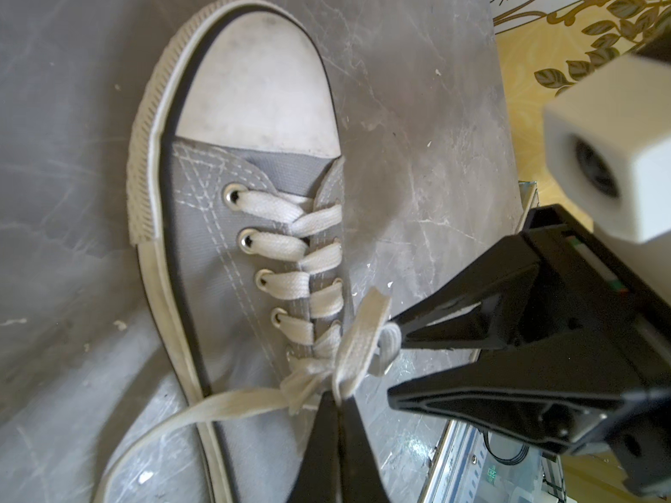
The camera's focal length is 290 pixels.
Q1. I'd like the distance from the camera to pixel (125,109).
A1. 0.106 m.

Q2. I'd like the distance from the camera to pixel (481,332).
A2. 0.160 m.

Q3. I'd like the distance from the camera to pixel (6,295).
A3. 0.089 m.

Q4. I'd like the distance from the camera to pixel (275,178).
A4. 0.108 m.

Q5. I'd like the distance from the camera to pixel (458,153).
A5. 0.310 m.

